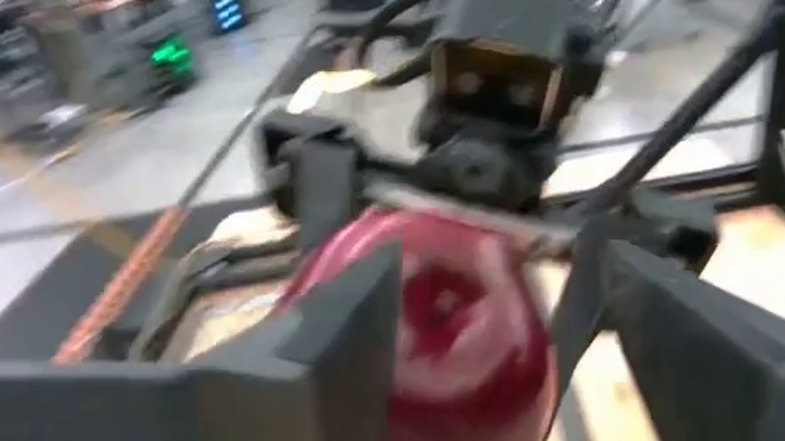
What is the fingertip distance to the red round toy apple at <474, 379>? -> 26 millimeters
